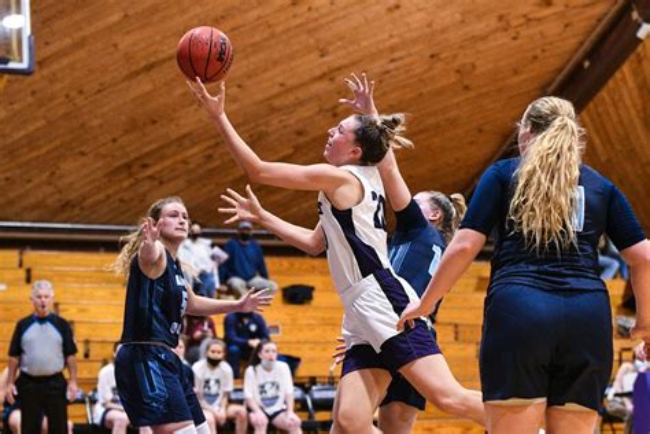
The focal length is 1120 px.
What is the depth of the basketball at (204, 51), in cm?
593.4
